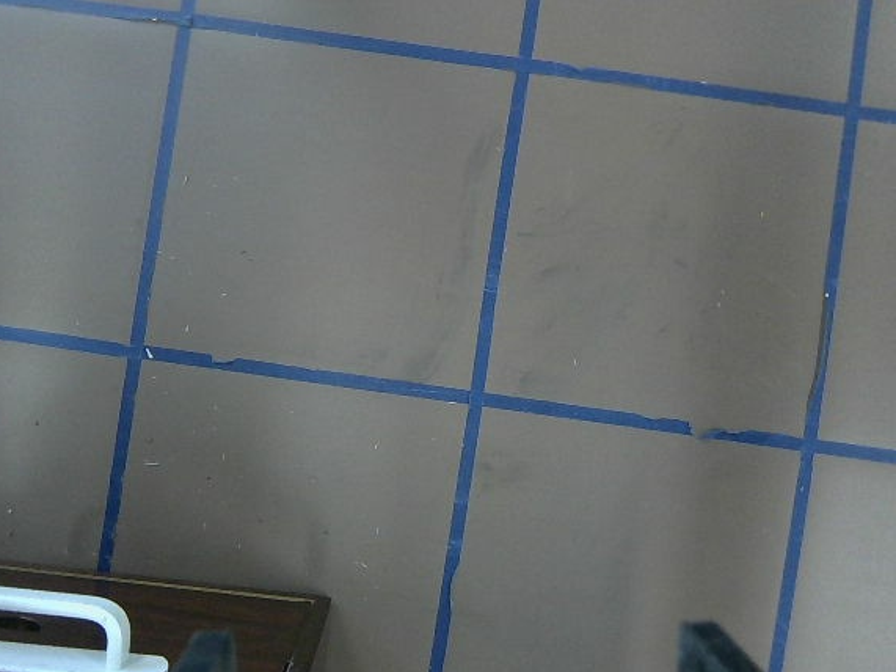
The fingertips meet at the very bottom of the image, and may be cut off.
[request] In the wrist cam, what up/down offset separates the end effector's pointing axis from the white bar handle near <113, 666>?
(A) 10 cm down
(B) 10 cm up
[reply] A
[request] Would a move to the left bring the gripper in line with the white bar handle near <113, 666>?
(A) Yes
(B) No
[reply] A
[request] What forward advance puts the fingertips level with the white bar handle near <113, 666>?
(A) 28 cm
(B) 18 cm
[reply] B
